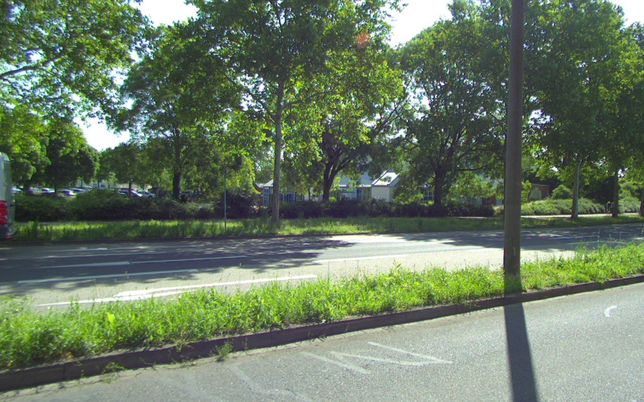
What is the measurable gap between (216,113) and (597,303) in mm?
20352

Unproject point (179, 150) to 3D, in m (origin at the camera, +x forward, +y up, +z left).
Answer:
(30.88, 3.49, 10.35)

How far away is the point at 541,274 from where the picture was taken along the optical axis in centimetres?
835

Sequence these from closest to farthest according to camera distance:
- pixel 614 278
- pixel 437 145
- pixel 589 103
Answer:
1. pixel 614 278
2. pixel 589 103
3. pixel 437 145

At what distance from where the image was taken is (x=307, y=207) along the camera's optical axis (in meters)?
31.1

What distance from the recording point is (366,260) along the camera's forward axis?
11.4 metres

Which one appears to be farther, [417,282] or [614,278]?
[614,278]

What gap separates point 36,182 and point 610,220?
43.7 metres

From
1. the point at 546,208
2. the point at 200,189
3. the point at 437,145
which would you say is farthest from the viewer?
the point at 546,208

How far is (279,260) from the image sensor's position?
10971 mm

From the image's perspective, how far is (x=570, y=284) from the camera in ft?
26.5

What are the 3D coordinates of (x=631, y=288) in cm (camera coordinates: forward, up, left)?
(826, -157, -576)

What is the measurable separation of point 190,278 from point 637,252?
7569mm

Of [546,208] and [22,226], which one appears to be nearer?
[22,226]

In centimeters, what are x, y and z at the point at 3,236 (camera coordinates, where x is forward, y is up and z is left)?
(1047, -86, 796)

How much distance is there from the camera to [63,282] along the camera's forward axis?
7.72m

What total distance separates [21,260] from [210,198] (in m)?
22.3

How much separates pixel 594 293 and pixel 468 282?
2628 mm

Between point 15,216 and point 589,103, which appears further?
point 589,103

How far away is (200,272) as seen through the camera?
890 cm

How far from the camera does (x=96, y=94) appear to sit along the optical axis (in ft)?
50.3

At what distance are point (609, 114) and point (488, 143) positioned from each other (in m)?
9.65

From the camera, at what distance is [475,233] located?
72.0 feet
